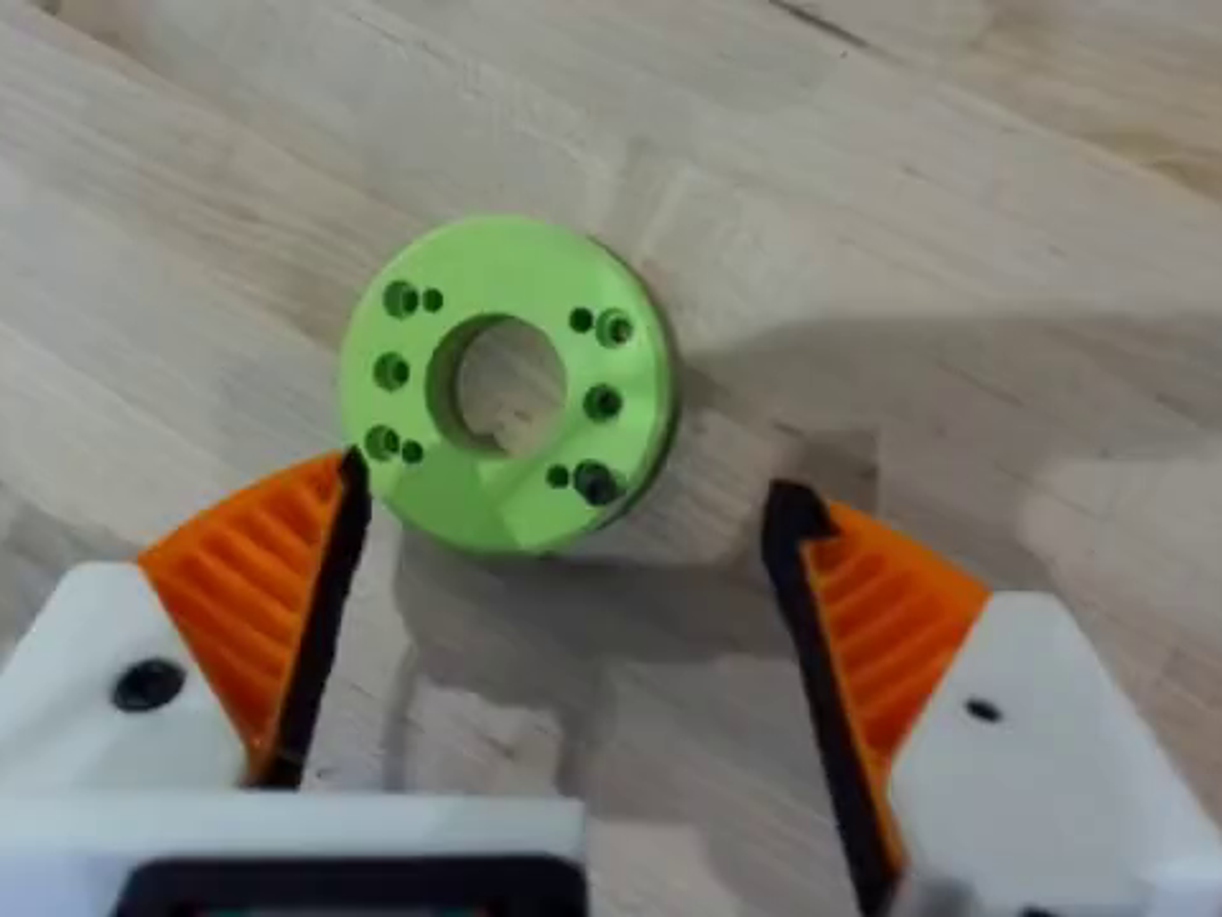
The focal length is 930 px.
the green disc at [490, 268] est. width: 9 cm
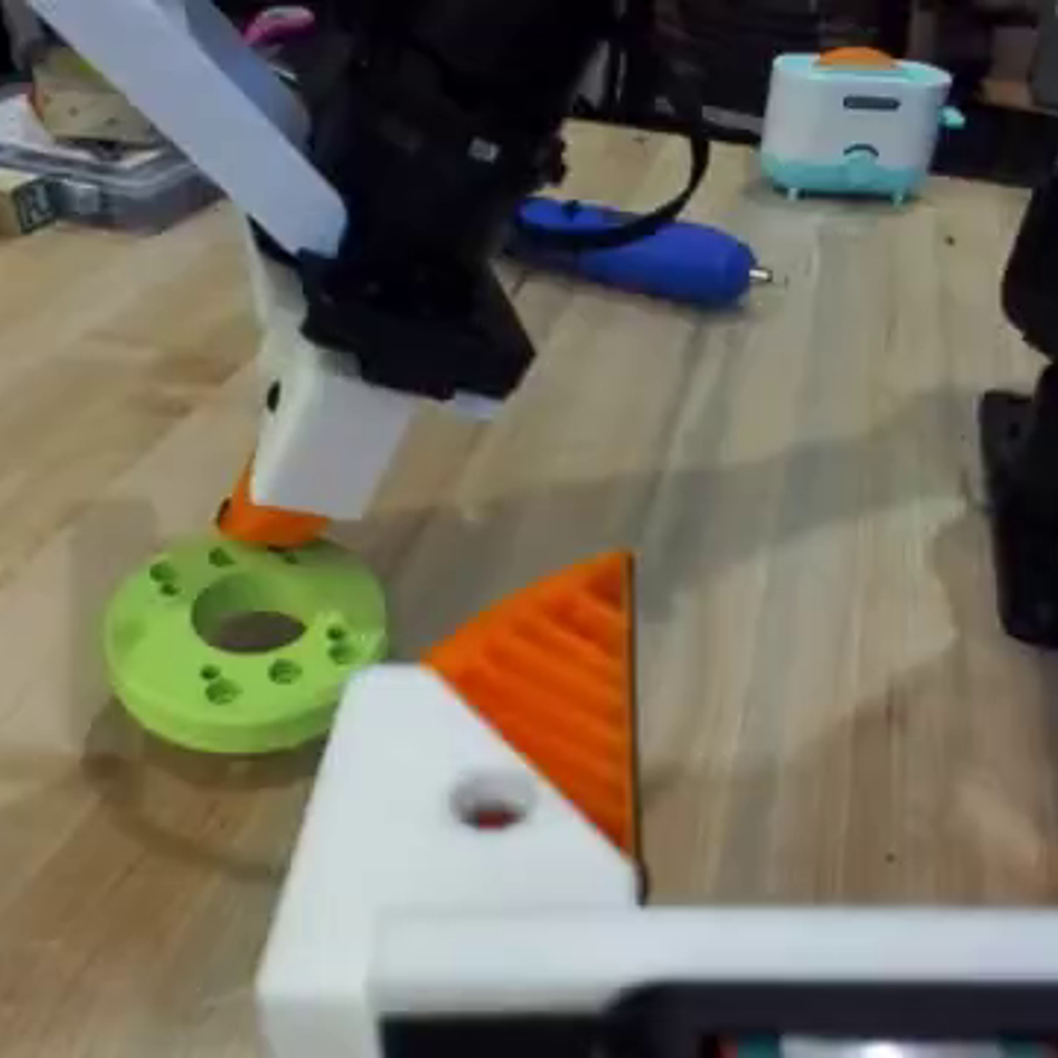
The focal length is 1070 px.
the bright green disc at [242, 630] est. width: 8 cm
